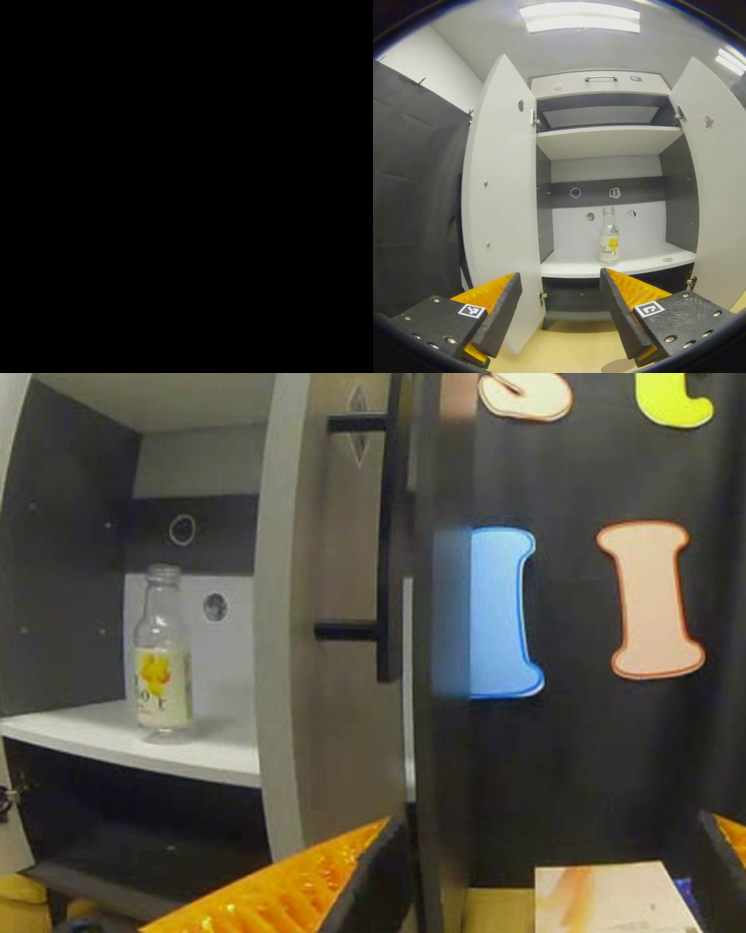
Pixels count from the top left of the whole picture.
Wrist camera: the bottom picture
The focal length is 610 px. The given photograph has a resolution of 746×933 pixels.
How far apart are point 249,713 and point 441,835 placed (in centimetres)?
41.4

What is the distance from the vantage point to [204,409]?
75.3 centimetres

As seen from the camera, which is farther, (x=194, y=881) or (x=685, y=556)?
(x=685, y=556)

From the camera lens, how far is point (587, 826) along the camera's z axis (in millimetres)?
950

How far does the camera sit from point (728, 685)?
911 mm

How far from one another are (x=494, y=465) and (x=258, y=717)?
0.916 metres

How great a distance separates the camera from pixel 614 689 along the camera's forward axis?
0.947 metres

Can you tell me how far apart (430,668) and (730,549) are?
2.626ft

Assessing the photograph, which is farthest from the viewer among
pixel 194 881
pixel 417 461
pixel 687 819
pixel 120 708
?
pixel 687 819

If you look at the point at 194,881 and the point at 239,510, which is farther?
the point at 239,510

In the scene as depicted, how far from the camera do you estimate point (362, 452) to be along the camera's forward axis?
0.299 m

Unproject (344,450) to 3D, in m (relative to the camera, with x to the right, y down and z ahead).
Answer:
(-0.018, -0.107, 0.267)

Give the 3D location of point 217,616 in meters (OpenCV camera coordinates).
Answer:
(-0.227, -0.052, 0.835)

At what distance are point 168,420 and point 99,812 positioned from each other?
0.649m

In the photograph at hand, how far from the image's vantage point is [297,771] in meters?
0.225

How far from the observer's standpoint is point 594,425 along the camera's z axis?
98.2 centimetres

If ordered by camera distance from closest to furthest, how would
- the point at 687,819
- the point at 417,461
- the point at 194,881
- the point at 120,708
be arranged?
the point at 417,461
the point at 194,881
the point at 120,708
the point at 687,819

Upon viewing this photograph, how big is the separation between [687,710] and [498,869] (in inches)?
18.34

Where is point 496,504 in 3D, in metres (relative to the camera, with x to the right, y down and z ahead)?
(0.213, -0.295, 0.991)

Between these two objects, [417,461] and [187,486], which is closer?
[417,461]

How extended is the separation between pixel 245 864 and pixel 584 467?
93.3cm

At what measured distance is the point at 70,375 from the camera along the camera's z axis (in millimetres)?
611

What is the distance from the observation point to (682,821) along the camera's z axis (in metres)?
0.922
